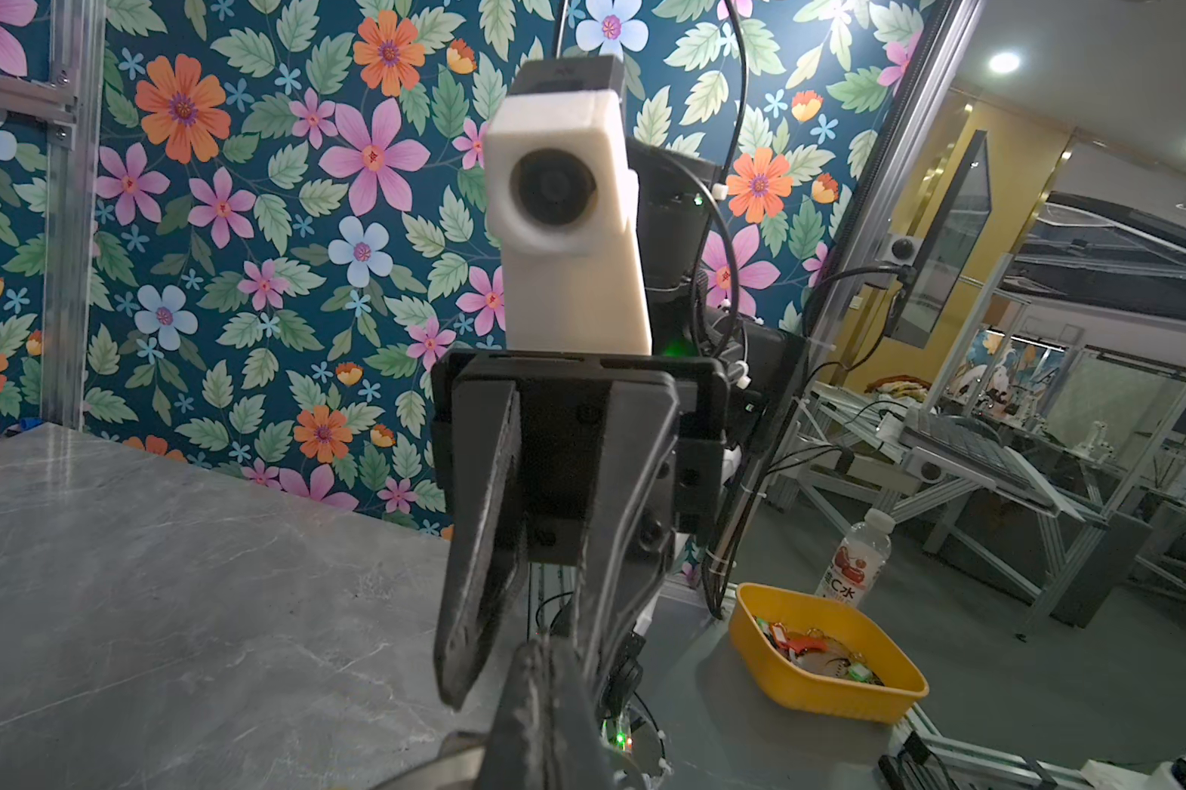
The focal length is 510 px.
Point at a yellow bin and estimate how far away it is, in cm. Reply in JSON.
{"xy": [811, 692], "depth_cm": 63.2}
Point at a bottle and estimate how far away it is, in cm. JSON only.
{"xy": [866, 544], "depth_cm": 82.5}
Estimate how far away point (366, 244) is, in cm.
70.6
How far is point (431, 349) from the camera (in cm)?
74.9
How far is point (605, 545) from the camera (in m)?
0.12
